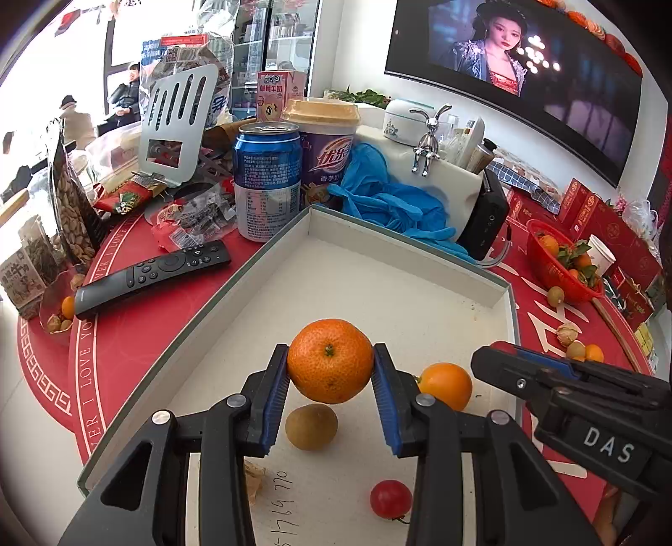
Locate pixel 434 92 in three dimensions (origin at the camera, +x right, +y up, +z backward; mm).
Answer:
(709, 1318, -1274)

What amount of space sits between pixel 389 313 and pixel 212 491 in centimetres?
17.8

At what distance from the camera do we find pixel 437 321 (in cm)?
20.1

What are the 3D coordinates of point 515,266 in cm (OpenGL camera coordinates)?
(25.7, 2.8, -28.9)

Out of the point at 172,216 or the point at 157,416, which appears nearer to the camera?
the point at 157,416

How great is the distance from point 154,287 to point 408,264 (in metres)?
0.227

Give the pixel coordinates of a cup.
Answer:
[321,142]

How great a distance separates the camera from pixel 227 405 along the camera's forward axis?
0.243 feet

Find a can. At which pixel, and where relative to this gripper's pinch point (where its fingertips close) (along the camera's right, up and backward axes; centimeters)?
(268, 180), offset (-5.0, 12.3, -6.7)

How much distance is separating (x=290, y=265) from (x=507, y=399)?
20.7 centimetres

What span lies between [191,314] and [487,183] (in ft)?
1.108

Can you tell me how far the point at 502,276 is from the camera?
26.8 centimetres

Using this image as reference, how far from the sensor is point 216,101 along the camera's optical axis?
10.47 inches

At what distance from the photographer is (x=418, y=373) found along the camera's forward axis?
166 millimetres

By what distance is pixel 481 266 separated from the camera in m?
0.267

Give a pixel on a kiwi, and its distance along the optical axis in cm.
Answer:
(311, 426), 11.5 cm

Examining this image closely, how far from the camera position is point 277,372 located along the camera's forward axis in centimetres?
9.6

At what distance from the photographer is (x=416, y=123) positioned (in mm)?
211

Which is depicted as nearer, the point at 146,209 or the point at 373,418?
the point at 373,418

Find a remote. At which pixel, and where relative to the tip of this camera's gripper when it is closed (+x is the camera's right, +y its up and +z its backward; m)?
[153,270], offset (-0.149, 0.049, -0.050)

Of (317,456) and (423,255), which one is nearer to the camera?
(317,456)

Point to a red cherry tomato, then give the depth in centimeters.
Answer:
(390,498), 9.2 centimeters

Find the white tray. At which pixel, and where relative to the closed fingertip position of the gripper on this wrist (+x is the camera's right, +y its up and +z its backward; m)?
[377,269], offset (0.045, 0.051, -0.105)
